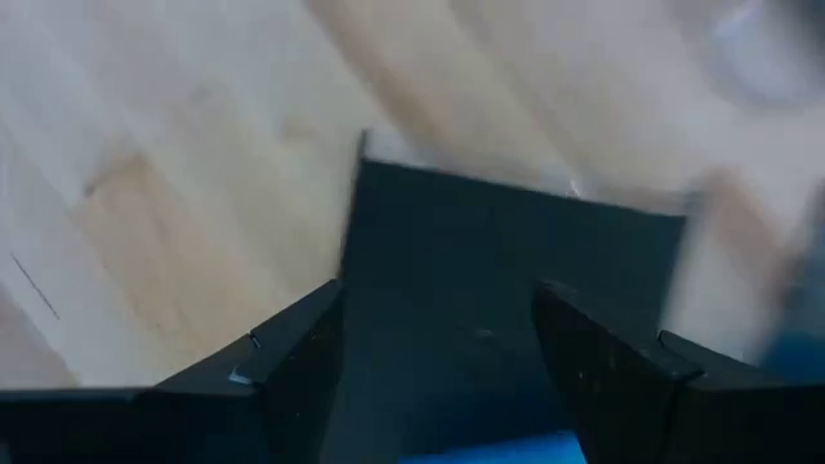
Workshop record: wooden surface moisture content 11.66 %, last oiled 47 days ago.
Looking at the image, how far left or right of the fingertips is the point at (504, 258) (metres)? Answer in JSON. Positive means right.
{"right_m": 0.024}
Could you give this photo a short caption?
Gripper over a dark rectangle on wood
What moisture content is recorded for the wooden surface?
The wooden surface's recorded moisture content is 11.66 %.
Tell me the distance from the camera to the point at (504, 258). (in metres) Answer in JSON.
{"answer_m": 0.156}
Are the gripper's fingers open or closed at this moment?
Open, with a gap between them
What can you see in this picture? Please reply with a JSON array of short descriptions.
["two black gripper fingers", "dark flat-looking rectangular object", "pale wooden surface", "bright blue patch at the bottom edge", "blurry pale rounded object in the top right corner", "blurry dark blue object at the right edge"]
